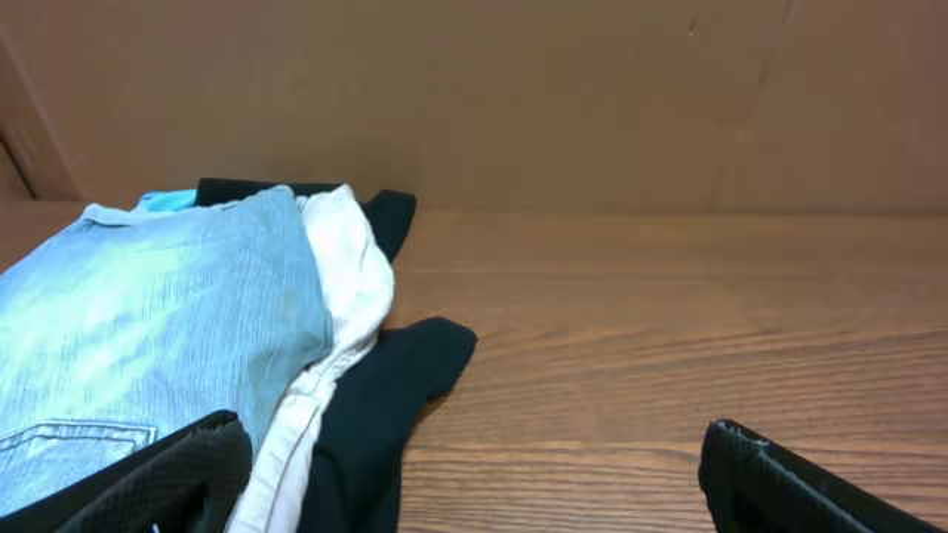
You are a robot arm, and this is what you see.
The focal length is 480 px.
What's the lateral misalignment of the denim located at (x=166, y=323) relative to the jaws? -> Left: 18.0 cm.
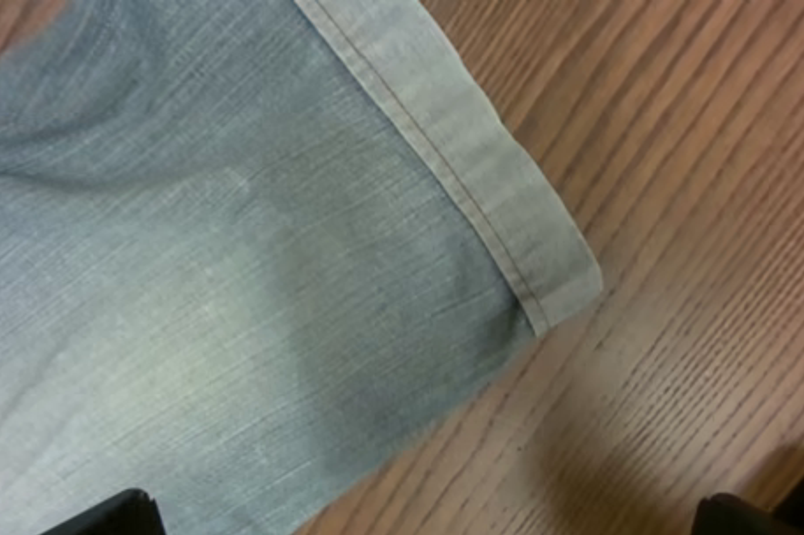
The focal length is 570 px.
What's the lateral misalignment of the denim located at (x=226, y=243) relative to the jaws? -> Left: 7.8 cm.
